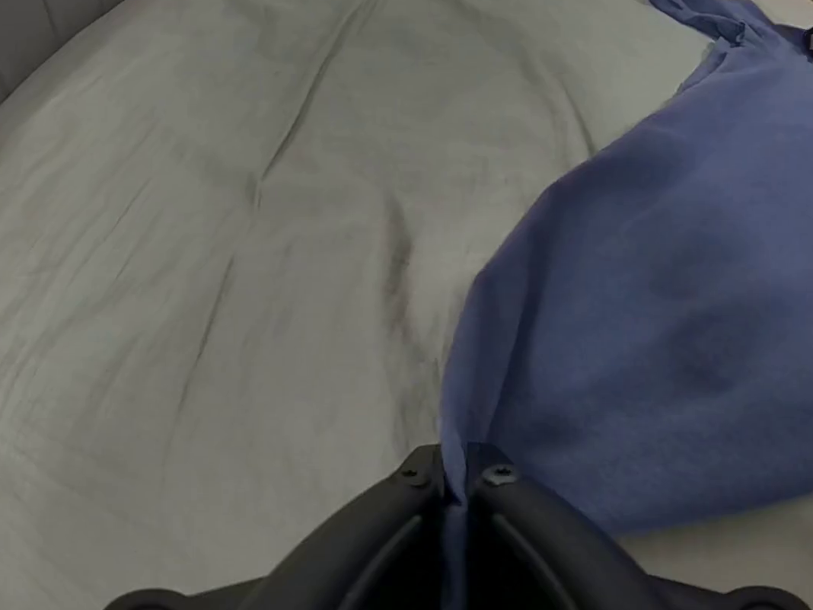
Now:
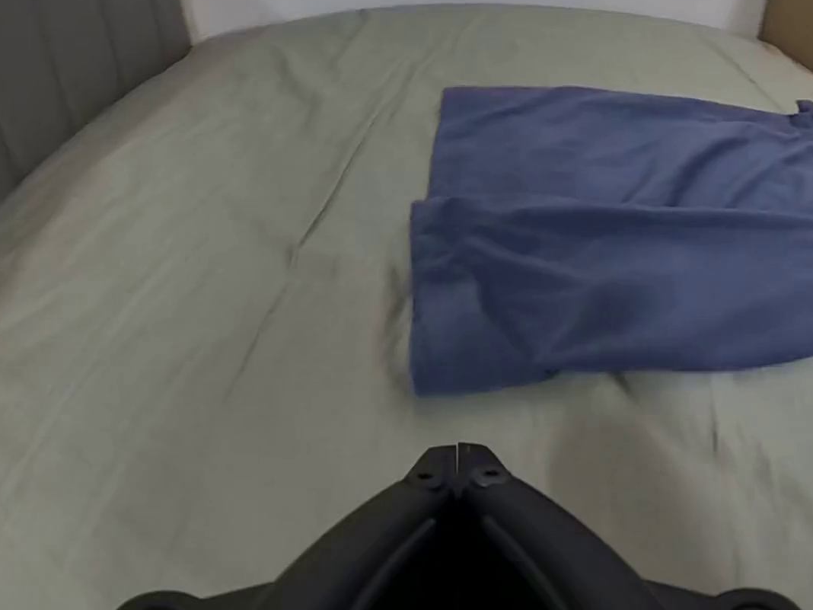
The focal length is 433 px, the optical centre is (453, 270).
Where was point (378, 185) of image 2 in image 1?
[355, 97]
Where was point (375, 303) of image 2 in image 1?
[369, 242]
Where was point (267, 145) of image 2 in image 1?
[215, 69]
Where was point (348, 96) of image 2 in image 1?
[307, 9]
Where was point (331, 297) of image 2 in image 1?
[309, 239]
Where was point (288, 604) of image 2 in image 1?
on the gripper
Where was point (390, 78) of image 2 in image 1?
out of view
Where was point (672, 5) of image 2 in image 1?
out of view
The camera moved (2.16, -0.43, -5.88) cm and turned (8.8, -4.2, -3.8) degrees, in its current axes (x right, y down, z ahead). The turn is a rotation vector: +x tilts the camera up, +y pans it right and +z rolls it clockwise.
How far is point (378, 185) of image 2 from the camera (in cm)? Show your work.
Same point in image 1: (355, 97)
Lens distortion: too large to triangulate
Depth by eye ≈ 32.1 cm
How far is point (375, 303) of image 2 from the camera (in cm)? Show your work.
Same point in image 1: (369, 242)
Lens distortion: small
Corrected for the turn = (369, 242) rotated by (-8.8, 4.2, 3.8) degrees = (401, 304)
Disparity in x = 401 − 375 = 26 px
Pixels from centre = 401 − 453 = -52 px
Depth = (focal length × move right − pixels from centre × move ahead) / disparity = (433 × 2.16 − (-52) × (-5.88)) / 26 = (935.28 − 305.76) / 26 = 629.52 / 26 = 24.2 cm
